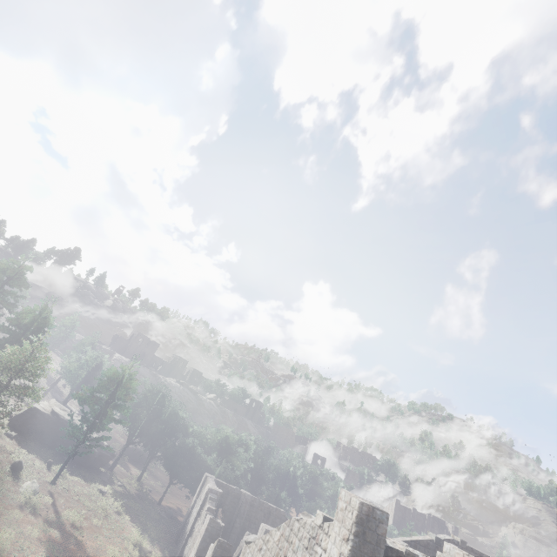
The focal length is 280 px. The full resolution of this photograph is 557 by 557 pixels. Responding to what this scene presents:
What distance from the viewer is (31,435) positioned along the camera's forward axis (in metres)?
29.7

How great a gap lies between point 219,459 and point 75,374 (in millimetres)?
28278

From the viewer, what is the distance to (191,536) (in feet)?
88.2

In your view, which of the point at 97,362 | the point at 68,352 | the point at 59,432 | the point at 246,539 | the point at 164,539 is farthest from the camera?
the point at 68,352

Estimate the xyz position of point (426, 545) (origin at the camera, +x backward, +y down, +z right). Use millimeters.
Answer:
(-19219, 18408, 10240)

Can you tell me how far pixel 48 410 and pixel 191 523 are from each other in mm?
20232

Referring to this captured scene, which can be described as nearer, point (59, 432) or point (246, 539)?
point (246, 539)

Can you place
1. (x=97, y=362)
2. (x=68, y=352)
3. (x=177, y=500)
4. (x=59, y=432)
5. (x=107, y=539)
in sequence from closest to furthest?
(x=107, y=539) < (x=59, y=432) < (x=177, y=500) < (x=97, y=362) < (x=68, y=352)

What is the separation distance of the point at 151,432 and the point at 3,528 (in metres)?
23.2

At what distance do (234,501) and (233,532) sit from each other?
106 inches

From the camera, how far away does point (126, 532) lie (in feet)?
83.7

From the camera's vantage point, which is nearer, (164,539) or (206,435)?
(164,539)

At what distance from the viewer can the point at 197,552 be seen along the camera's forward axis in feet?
74.4

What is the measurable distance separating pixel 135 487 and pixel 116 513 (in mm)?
12279

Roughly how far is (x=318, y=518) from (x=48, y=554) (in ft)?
64.4

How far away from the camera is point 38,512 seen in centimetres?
2078

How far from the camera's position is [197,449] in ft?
132

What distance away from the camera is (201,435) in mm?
44500

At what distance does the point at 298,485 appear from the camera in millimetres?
55312

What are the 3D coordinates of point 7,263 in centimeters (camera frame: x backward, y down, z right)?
(-3684, -201, -3587)

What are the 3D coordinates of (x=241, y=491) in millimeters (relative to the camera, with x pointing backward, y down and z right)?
(-33688, 25739, -4474)

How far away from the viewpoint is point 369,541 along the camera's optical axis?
31.2 ft

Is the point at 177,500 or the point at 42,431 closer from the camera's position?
the point at 42,431
